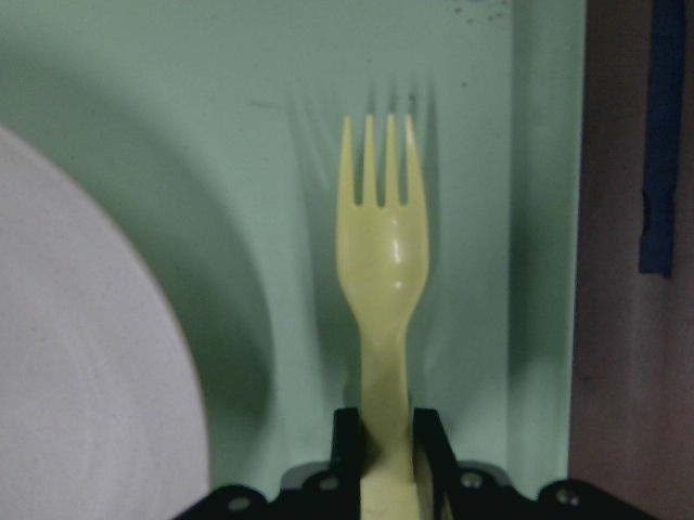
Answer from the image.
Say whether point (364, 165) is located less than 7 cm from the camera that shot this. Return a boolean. False
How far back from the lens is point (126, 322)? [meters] Estimated at 0.147 m.
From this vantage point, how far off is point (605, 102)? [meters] Depth: 0.142 m.
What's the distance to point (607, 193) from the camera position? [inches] The camera is 5.8 in from point (607, 193).
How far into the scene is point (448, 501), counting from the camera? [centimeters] It's about 10.7 cm away.
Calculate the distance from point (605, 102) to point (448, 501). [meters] roughly 0.115 m
